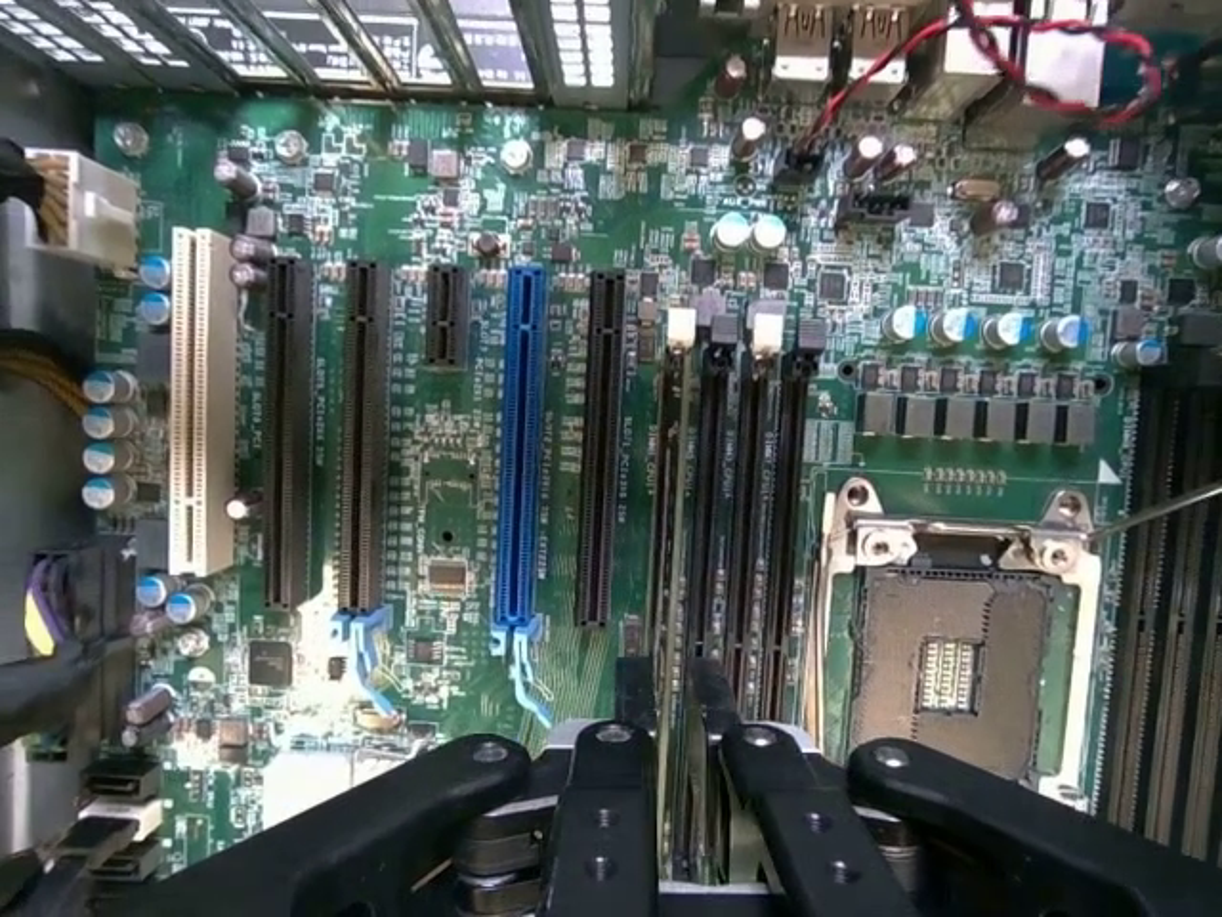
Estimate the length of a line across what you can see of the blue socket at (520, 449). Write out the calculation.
True size ≈ 9.1 cm
Endpoints: (513, 633), (528, 266)
Size in the image = sqrt((528 - 513)^2 + (633 - 266)^2) = 367 px
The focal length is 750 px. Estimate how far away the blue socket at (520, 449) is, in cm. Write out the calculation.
Distance = focal length * true size / size in the image = 750 * 9.1 / 367 = 18.6 cm
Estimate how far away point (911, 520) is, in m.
0.193
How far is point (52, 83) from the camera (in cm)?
18.1
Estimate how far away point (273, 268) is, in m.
0.184
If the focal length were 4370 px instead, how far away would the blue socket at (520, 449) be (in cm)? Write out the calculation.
Distance = focal length * true size / size in the image = 4370 * 9.1 / 367 = 108.4 cm
